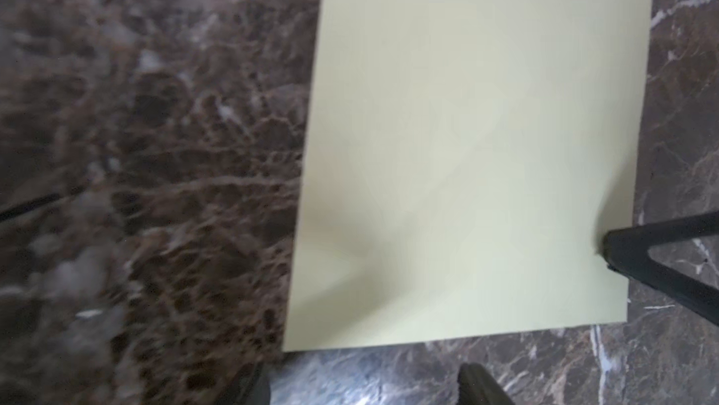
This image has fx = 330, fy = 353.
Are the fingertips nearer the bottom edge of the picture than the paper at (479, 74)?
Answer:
Yes.
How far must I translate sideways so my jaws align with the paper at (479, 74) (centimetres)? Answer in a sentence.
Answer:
For the fingers to line up with the paper at (479, 74), the hand should shift 4.9cm right.
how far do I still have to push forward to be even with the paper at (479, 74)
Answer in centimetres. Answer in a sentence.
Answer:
The paper at (479, 74) lies ahead of the gripper tips, along the gripper axis, by 8.0cm.
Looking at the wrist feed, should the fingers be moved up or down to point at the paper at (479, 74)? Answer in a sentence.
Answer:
In image space, the end effector points at the paper at (479, 74) after moving up.
